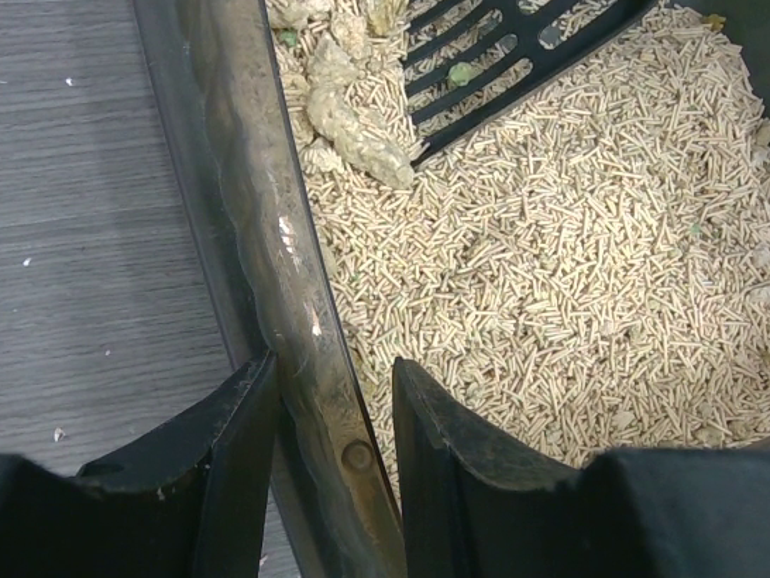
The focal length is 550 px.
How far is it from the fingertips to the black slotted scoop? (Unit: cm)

15.3cm

